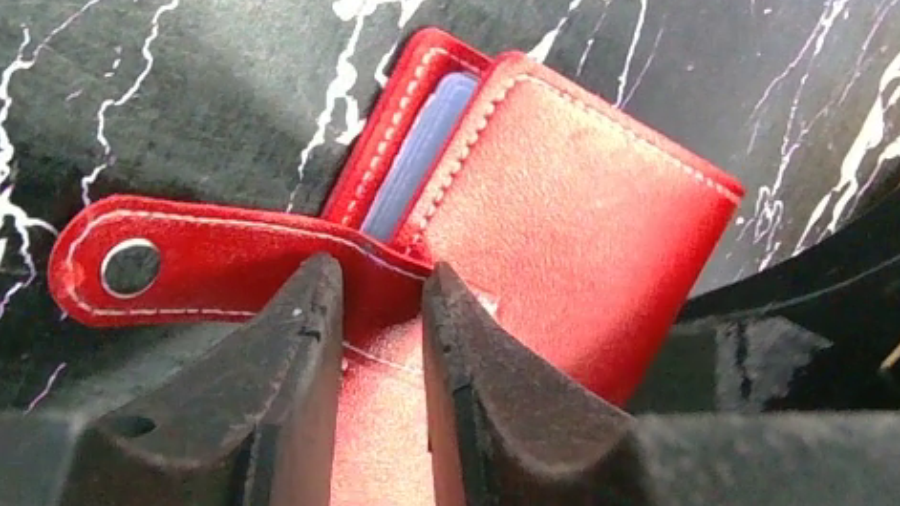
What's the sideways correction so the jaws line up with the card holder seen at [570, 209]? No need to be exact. My estimate is 4 cm right.
